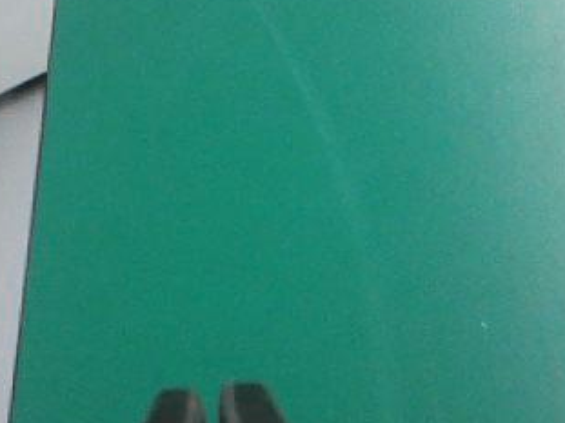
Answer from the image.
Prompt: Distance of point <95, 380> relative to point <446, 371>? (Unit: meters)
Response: about 0.170 meters

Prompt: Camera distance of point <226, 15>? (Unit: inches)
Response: about 20.0 inches

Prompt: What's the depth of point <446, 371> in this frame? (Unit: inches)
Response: about 14.3 inches

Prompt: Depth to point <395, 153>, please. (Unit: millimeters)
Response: about 421 millimeters

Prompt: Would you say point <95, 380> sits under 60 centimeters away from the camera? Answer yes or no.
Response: yes

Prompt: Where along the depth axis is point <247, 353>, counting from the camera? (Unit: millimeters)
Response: about 404 millimeters

